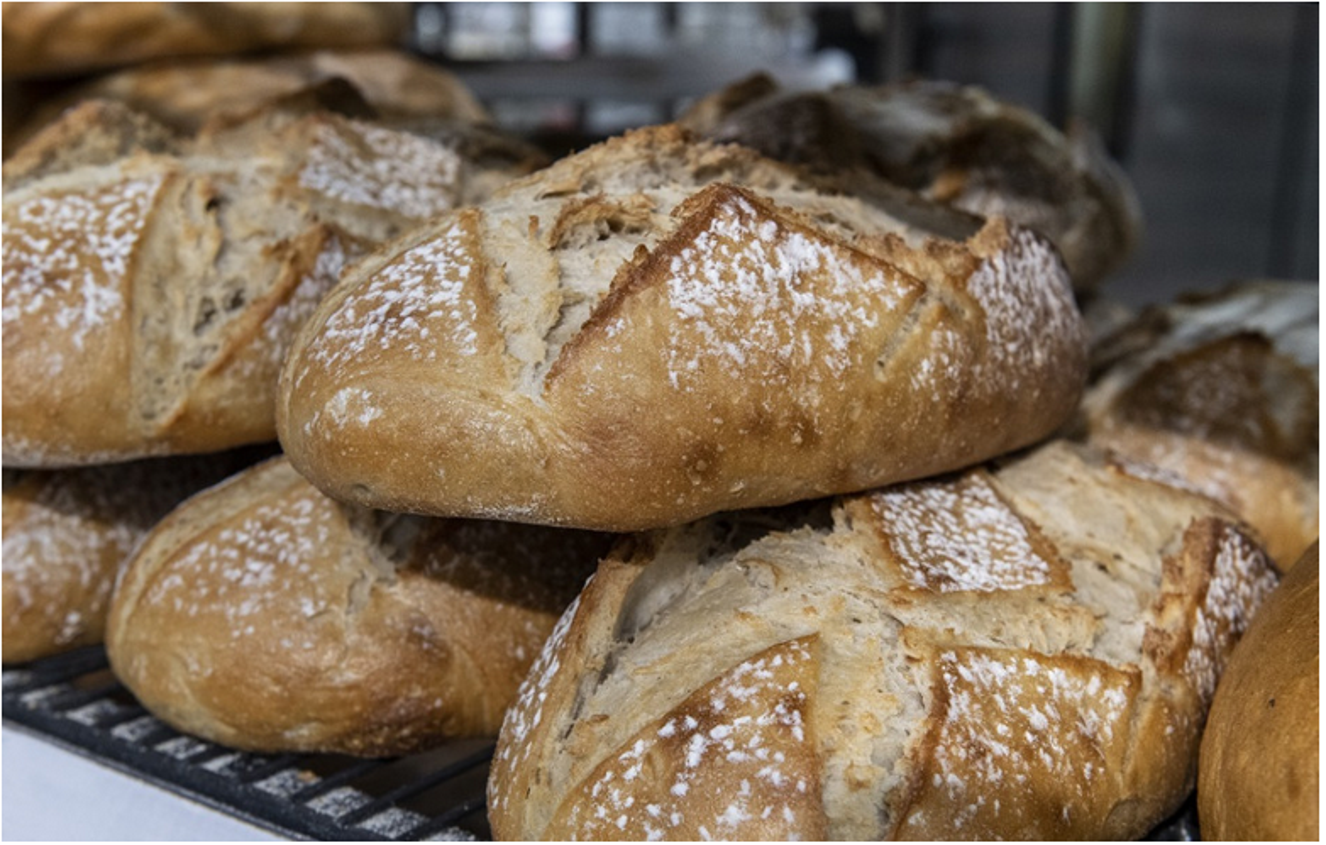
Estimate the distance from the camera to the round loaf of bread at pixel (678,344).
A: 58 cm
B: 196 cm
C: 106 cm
A: 58 cm
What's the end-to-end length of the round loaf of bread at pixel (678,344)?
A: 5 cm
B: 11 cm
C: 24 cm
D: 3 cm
C: 24 cm
